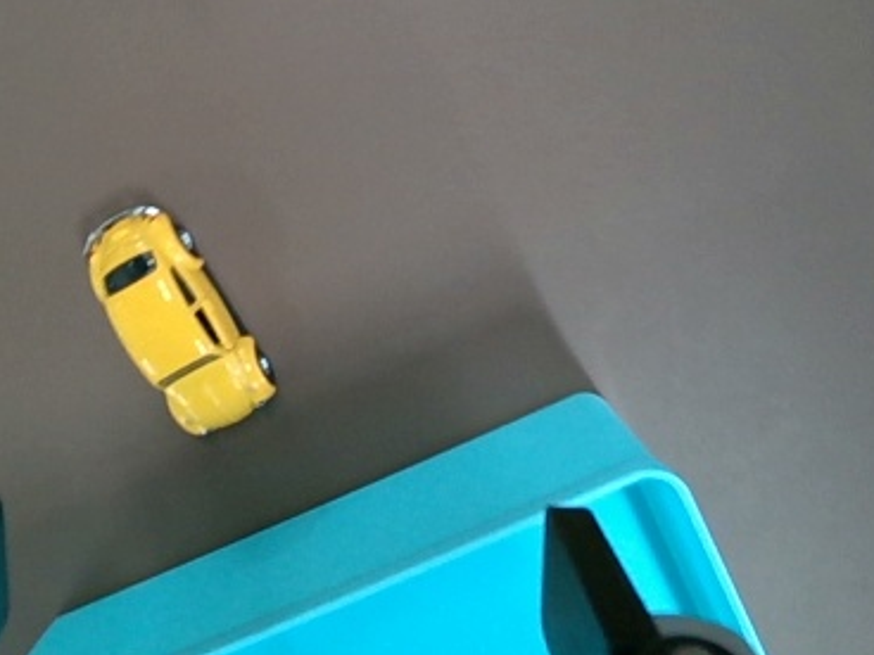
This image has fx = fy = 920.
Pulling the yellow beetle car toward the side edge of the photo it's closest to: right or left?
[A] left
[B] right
[A]
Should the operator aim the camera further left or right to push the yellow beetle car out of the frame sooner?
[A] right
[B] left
[A]
